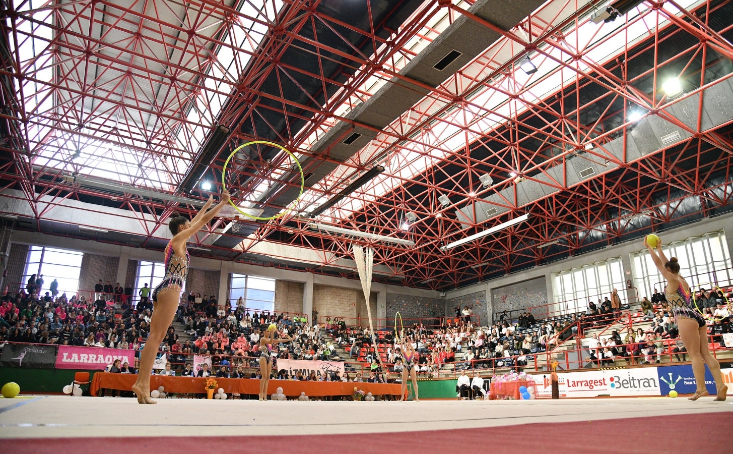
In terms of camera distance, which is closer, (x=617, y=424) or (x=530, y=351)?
(x=617, y=424)

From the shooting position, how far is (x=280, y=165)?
19.4 metres

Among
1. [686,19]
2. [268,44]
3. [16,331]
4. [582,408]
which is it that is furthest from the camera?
[16,331]

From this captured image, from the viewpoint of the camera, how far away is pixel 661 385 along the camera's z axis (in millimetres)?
13438

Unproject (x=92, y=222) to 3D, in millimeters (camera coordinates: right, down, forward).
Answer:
(-14814, -232, 24484)

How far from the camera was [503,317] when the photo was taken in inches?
1230

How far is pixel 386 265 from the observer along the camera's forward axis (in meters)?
34.4

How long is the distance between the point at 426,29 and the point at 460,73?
3.50 m

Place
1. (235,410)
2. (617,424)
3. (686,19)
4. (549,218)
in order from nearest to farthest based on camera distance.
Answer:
(617,424) < (235,410) < (686,19) < (549,218)

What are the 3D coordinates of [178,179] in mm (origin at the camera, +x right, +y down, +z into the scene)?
(-8663, -2172, 20844)

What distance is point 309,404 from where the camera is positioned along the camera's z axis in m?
6.51

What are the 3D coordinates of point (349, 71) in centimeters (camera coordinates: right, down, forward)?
(-51, -475, 1380)

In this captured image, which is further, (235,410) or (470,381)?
(470,381)

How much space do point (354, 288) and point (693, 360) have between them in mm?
29983

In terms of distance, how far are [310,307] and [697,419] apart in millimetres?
31267

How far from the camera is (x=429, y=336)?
104ft

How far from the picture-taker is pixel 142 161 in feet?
59.4

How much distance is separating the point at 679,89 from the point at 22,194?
3012 cm

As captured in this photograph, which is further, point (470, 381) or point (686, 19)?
point (470, 381)

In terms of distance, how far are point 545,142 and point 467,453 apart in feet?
59.0

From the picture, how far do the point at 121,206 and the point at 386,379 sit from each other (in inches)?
647

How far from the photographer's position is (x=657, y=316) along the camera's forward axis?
18891 millimetres

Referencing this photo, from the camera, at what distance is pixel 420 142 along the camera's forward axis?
18.1 meters
